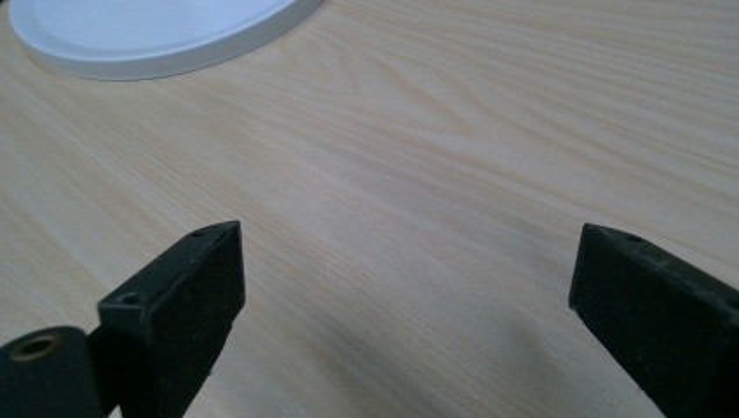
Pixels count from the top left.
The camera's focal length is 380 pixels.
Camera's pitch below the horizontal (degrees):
58 degrees
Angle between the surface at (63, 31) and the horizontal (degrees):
2 degrees
